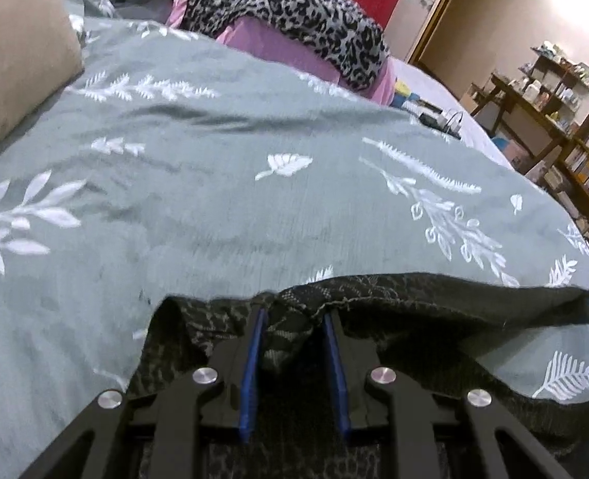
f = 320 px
the point at 240,96 vs the point at 347,409, which is further away
Reply in plain English. That's the point at 240,96.
Estimate the extra distance from the camera to the point at 473,53 compared with the point at 362,188. Reply in plain English. The point at 473,53 is 2783 millimeters farther back.
Estimate how far from the lens the point at 370,127 is. Reply in plain English. 558 millimeters or so.
